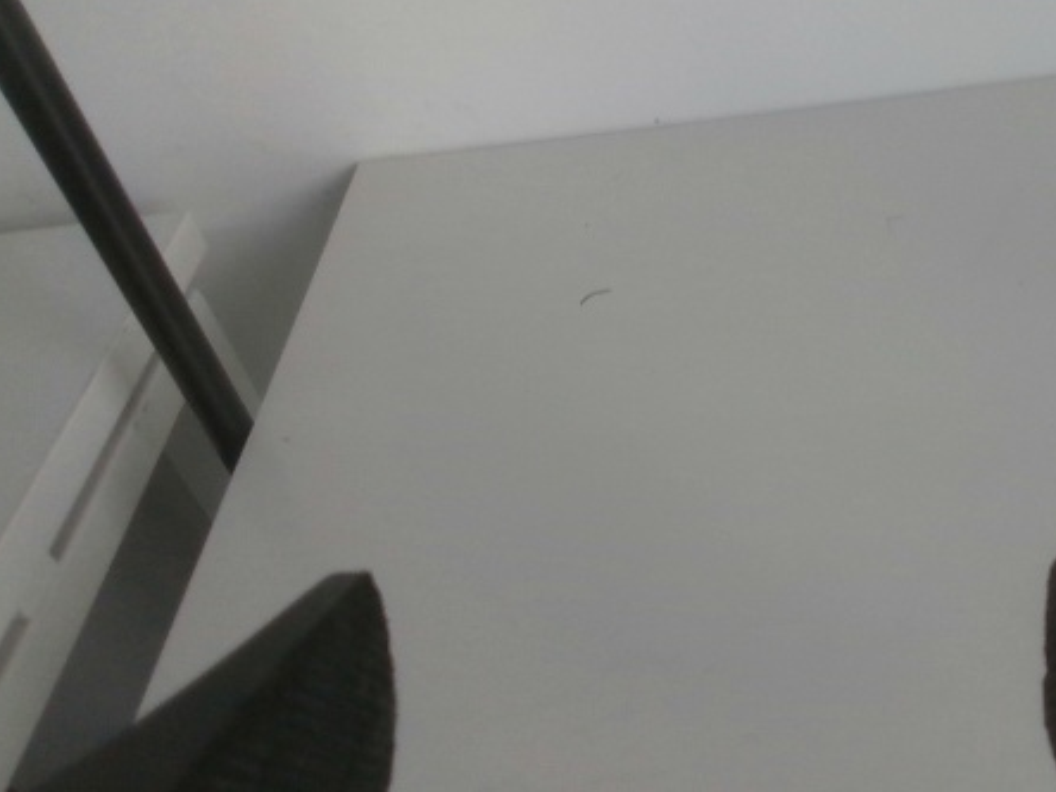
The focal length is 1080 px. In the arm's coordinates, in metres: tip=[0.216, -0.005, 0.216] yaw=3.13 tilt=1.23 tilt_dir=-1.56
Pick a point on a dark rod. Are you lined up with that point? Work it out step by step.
Dark rod: pixel (39, 112)
Where the gripper would land if lowered straight down: below the image
Error right in the image ≈ -0.234 m
Error up in the image ≈ 0.274 m
Image right, in the arm's axes = (cos(yaw), sin(yaw)) = (cos(3.13), sin(3.13)) = (-1.000, 0.012)
Image up, in the arm's axes = (-sin(yaw), cos(yaw)) = (-0.012, -1.000)
Move = error right · image right + error up · image up = -0.234 · (-1.000, 0.012) + 0.274 · (-0.012, -1.000) = (0.231, -0.277) m
New position = tip + move = (0.216, -0.005) + (0.231, -0.277) = (0.447, -0.282) m
Distance to move = √(0.231² + (-0.277)²) = 0.361 m
Lined up (within 0.02 m)? 0.361 ≥ 0.02, so no
